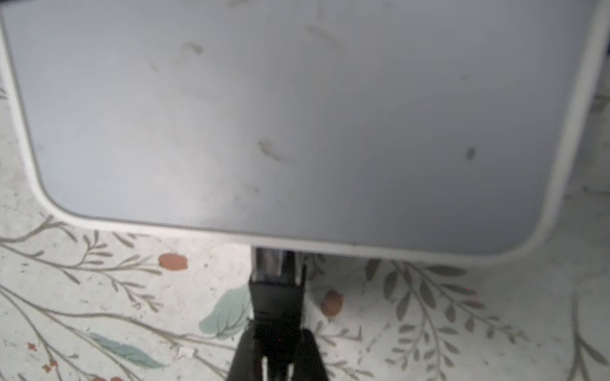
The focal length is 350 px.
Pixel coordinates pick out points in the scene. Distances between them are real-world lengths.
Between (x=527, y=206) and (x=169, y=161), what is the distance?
2.55 inches

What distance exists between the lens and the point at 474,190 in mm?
65

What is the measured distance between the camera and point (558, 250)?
0.313ft

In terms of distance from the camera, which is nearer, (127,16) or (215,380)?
(127,16)

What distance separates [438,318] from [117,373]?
11.4 centimetres

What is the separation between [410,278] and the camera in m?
0.103

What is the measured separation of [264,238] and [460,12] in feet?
0.167

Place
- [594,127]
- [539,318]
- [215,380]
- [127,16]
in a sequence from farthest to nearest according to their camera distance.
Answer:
[215,380], [539,318], [594,127], [127,16]

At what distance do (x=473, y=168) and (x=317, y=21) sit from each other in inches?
1.40

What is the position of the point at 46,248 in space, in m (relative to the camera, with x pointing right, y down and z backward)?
(-0.084, 0.017, -0.111)

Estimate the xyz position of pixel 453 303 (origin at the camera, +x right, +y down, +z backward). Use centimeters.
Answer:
(4.0, 2.8, -10.6)

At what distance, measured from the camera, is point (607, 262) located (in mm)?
96

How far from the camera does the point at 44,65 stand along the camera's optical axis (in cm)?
6.0

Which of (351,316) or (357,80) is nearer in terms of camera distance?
(357,80)

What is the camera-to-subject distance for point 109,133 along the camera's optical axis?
6.5cm

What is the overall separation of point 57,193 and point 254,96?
0.047 meters

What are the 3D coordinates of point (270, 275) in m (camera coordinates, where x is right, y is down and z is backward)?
(-0.008, 0.018, -0.083)

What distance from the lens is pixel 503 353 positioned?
0.367 ft

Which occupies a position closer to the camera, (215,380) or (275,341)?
(275,341)

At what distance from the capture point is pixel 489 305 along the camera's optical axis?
10.5cm

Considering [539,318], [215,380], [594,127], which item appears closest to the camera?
[594,127]

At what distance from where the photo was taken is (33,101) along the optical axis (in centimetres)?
6.3

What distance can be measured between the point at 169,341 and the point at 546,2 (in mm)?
132
